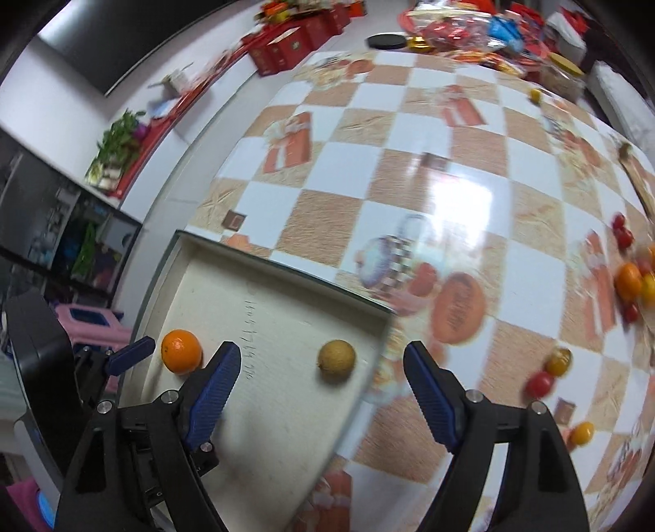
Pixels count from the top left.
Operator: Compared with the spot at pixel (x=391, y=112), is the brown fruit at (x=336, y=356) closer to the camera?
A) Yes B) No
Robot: A
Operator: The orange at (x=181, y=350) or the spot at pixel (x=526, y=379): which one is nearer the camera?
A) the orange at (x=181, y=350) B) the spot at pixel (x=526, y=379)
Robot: B
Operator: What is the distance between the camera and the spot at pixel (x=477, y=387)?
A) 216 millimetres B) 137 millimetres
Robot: B
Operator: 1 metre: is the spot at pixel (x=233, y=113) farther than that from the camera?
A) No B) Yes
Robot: B
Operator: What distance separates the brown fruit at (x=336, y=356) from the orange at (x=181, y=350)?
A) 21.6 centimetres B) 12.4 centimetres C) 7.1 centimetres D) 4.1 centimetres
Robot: B
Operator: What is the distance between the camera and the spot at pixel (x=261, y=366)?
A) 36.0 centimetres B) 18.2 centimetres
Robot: B
